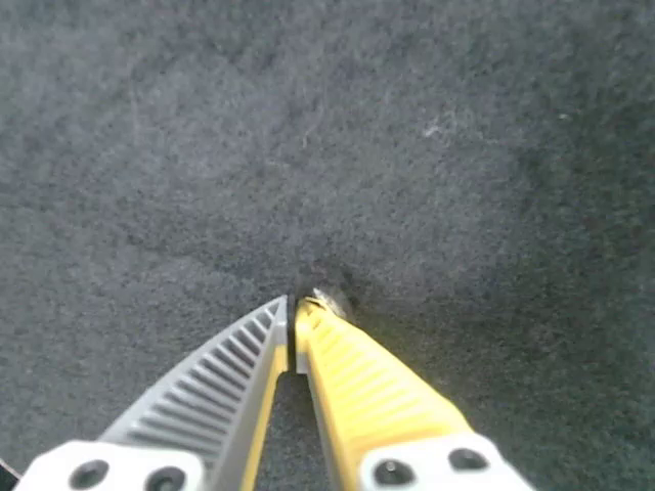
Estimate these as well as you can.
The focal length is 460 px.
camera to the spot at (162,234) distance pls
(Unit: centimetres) Approximately 10.8 cm.
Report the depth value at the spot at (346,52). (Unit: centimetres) It's roughly 9.3 cm from the lens.
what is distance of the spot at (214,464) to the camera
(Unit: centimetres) Somewhere near 7.3 cm.
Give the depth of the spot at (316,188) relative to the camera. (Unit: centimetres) It's 10.3 cm away.
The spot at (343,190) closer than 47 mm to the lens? no
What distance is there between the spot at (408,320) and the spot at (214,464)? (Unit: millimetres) Straight line: 58 mm.
